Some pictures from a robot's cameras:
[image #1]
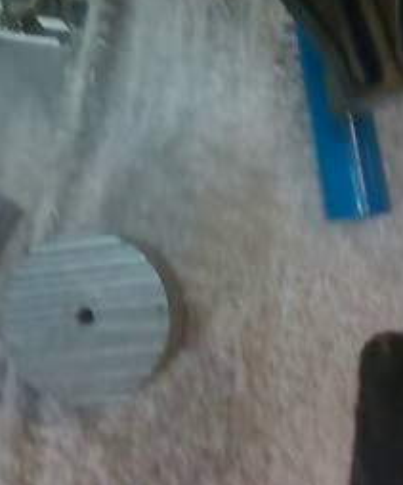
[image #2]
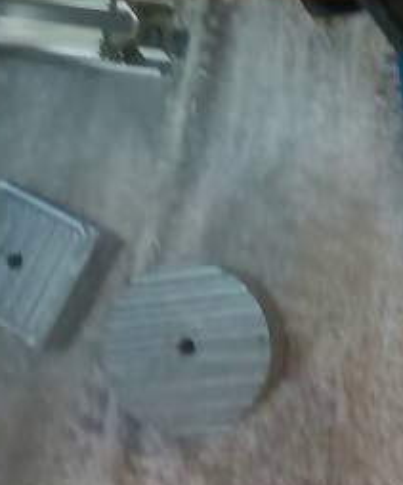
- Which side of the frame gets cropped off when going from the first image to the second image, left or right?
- Right
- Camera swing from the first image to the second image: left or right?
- Left
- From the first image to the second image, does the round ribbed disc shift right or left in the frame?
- Right
